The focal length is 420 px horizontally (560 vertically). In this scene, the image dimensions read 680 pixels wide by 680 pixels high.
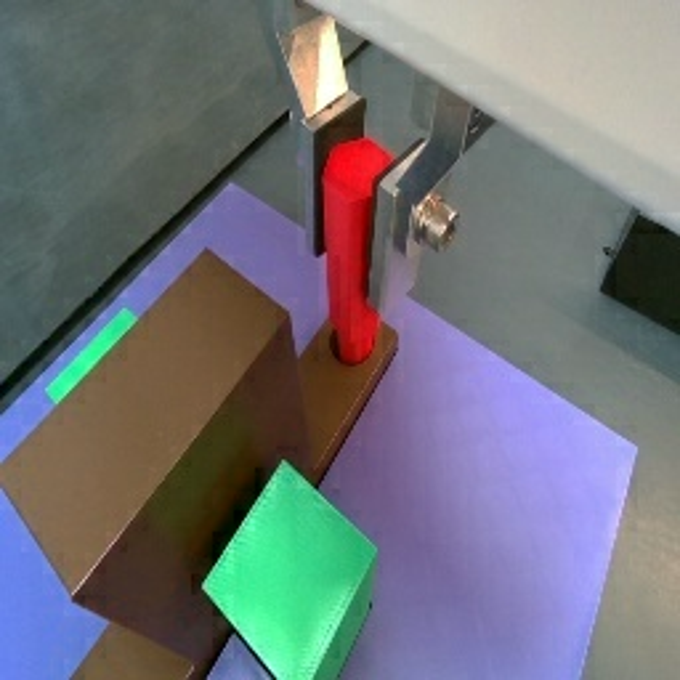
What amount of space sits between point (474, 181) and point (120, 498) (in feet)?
1.02

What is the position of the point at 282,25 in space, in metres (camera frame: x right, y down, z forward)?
(-0.013, -0.063, 0.109)

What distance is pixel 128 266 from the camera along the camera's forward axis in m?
0.30

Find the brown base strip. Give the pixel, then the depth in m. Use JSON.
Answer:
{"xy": [351, 381], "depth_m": 0.173}

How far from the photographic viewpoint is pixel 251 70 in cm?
35.2

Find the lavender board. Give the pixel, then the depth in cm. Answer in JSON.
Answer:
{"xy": [519, 506], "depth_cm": 15.7}

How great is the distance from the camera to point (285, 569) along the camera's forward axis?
9.8 cm

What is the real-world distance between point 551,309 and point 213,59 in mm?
291

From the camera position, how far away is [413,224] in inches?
4.30

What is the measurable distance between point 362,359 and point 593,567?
0.331 feet

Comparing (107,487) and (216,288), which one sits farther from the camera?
(216,288)

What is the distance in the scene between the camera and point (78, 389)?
0.09m

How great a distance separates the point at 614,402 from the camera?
0.23 m

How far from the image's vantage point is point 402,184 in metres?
0.11

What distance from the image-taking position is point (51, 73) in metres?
0.27

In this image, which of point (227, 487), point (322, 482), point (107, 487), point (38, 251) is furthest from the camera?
point (38, 251)

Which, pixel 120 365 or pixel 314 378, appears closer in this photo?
pixel 120 365

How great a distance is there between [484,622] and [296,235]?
0.16 m

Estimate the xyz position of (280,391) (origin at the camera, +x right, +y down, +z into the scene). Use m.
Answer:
(-0.014, 0.010, 0.111)
